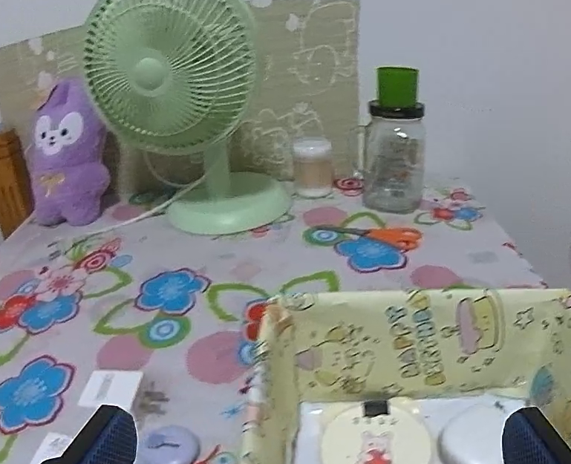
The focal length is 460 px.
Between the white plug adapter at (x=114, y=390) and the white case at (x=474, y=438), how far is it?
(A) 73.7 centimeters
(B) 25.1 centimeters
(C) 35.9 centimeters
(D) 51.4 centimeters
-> B
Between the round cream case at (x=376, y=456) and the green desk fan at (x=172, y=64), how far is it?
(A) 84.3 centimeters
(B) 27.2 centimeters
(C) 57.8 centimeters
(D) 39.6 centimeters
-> D
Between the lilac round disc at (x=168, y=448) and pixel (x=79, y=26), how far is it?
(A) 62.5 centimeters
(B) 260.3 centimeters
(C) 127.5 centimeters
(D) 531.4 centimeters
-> A
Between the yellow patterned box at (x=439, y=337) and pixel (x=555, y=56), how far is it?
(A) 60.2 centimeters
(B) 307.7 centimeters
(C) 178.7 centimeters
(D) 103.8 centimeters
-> A
